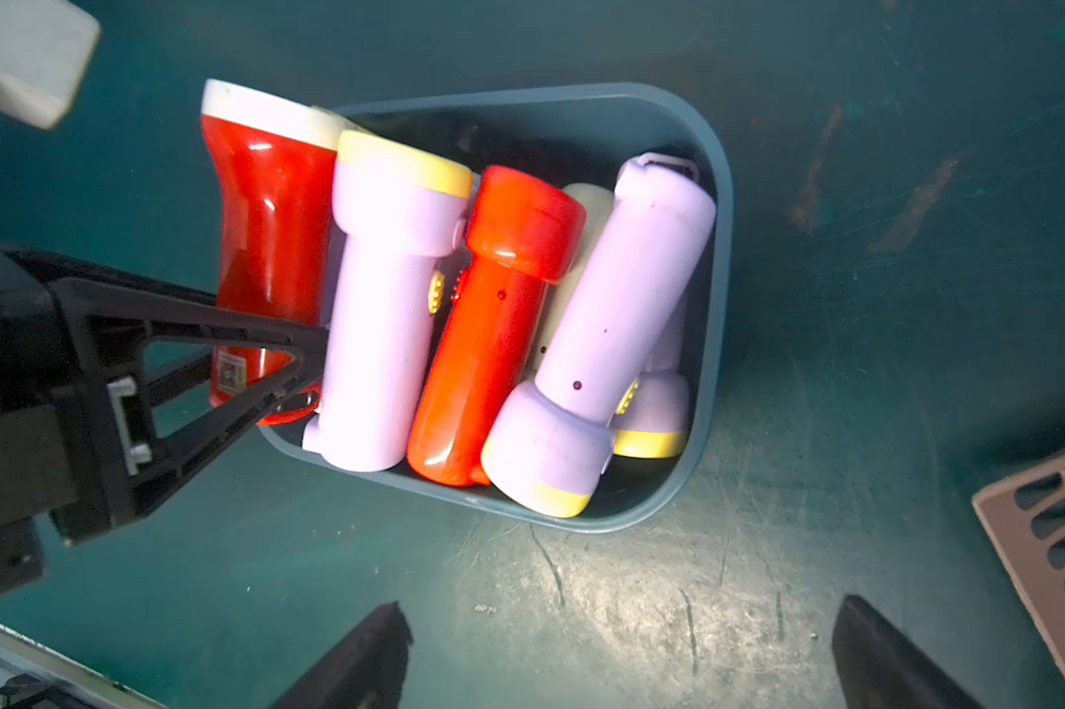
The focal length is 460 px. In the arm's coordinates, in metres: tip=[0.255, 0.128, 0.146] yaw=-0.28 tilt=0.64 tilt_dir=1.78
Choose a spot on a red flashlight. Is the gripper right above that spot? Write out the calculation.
Red flashlight: at (525, 227)
Where the gripper would land: (708, 520)
Gap right in the image ≈ -0.059 m
Gap up in the image ≈ 0.113 m
Image right, in the arm's axes = (cos(yaw), sin(yaw)) = (cos(-0.28), sin(-0.28)) = (0.961, -0.276)
Image up, in the arm's axes = (-sin(yaw), cos(yaw)) = (0.276, 0.961)
Move = gap right * image right + gap up * image up = -0.059 * (0.961, -0.276) + 0.113 * (0.276, 0.961) = (-0.026, 0.125) m
New position = tip + move = (0.255, 0.128) + (-0.026, 0.125) = (0.229, 0.253) m
Distance to move = sqrt((-0.026)^2 + 0.125^2) = 0.128 m
Lined up (within 0.02 m)? 0.128 >= 0.02, so no
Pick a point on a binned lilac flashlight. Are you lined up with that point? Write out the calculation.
Binned lilac flashlight: at (548, 444)
Where the gripper would land: (708, 520)
Gap right in the image ≈ -0.046 m
Gap up in the image ≈ 0.036 m
Image right, in the arm's axes = (cos(yaw), sin(yaw)) = (cos(-0.28), sin(-0.28)) = (0.961, -0.276)
Image up, in the arm's axes = (-sin(yaw), cos(yaw)) = (0.276, 0.961)
Move = gap right * image right + gap up * image up = -0.046 * (0.961, -0.276) + 0.036 * (0.276, 0.961) = (-0.034, 0.047) m
New position = tip + move = (0.255, 0.128) + (-0.034, 0.047) = (0.221, 0.175) m
Distance to move = sqrt((-0.034)^2 + 0.047^2) = 0.058 m
Lined up (within 0.02 m)? 0.058 >= 0.02, so no
